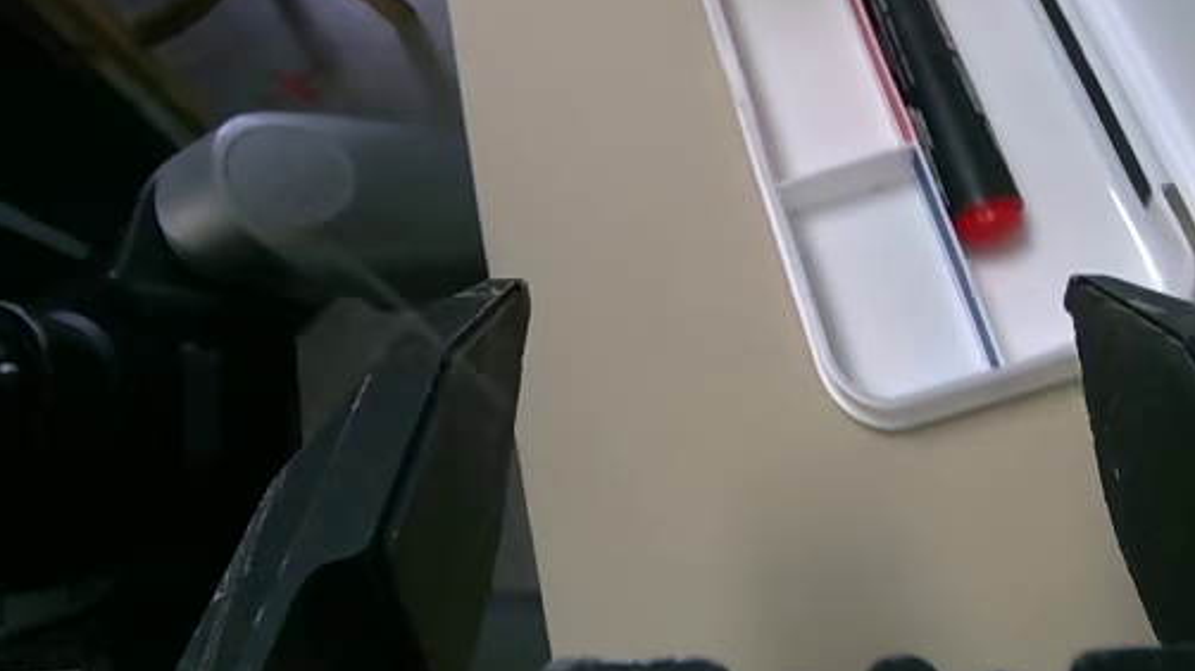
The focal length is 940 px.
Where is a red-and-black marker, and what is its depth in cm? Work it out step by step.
Pixel: (924, 63)
Edge pixels: (889, 65), (951, 40)
Size in the image = √((951 − 889)² + (65 − 40)²) = 67 px
Actual size ≈ 1.7 cm
Distance from the camera = focal length × actual size ÷ size in the image = 940 × 1.7 ÷ 67 = 23.9 cm
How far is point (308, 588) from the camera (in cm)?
7.2
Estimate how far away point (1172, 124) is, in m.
0.216
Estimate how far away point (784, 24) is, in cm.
26.3
